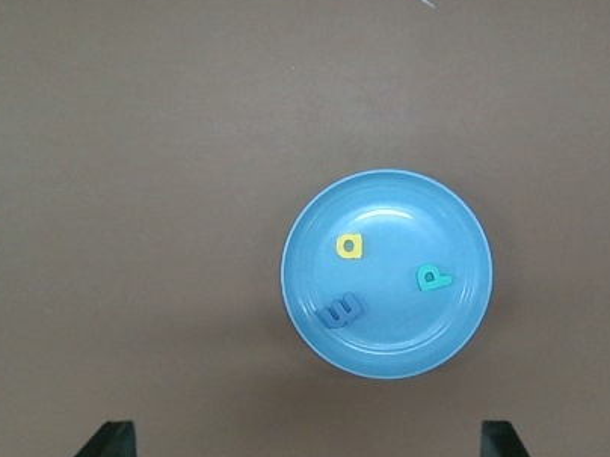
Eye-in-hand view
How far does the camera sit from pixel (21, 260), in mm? It's roughly 590 mm from the lens.
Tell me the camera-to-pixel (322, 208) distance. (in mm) Pixel (322, 208) sits about 555 mm away.
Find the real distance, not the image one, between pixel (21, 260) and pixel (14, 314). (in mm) Best guess: 54 mm.
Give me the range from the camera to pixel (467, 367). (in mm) Roughly 567 mm from the viewpoint.
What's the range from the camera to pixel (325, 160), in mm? About 565 mm.
